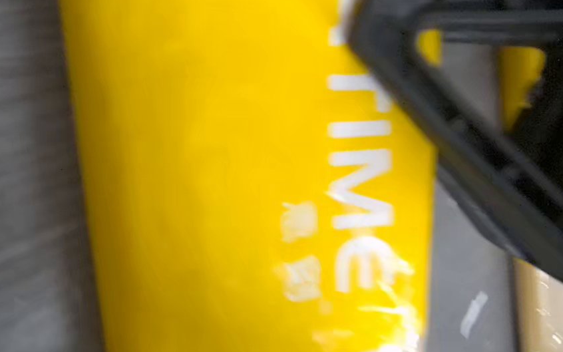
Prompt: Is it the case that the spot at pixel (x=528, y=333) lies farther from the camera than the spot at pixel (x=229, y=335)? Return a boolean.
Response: true

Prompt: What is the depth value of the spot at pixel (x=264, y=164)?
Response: 9.8 cm

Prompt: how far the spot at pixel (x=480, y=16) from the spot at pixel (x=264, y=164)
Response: 5.4 cm

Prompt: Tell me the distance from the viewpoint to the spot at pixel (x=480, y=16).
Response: 10.2 cm

